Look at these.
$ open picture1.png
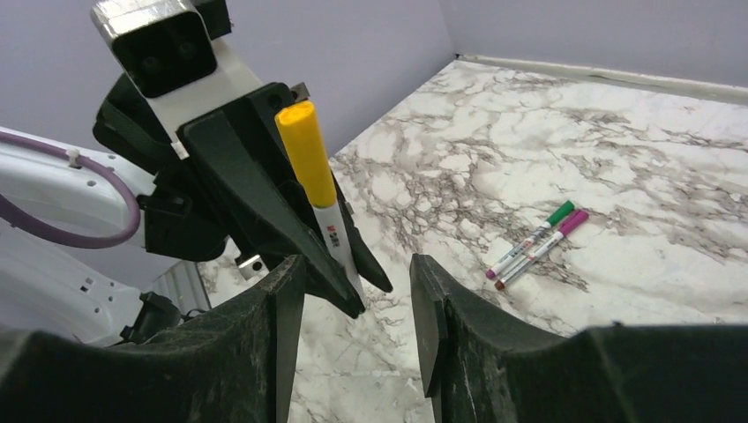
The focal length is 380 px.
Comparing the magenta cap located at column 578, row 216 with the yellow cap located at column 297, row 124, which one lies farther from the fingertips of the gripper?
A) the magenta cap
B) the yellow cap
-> A)
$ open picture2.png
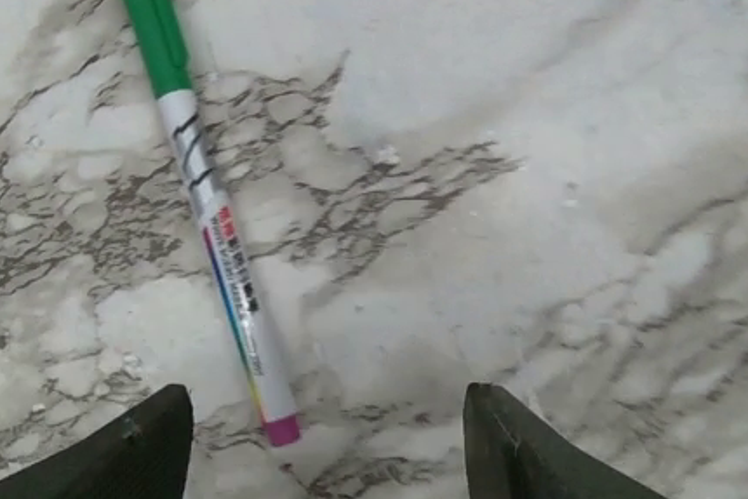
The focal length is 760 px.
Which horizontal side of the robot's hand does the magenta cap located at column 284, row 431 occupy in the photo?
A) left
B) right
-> A)
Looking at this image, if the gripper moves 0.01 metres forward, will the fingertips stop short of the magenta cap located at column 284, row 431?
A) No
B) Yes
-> B)
